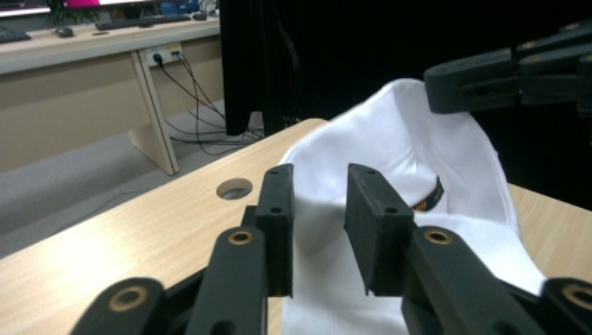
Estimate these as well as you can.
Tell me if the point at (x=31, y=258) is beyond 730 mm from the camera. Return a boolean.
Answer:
false
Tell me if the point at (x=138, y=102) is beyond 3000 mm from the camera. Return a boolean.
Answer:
false
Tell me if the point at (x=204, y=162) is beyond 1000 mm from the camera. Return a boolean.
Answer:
true
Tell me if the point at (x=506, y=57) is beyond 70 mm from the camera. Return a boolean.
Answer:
true
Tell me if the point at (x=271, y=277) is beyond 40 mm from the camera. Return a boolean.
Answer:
true
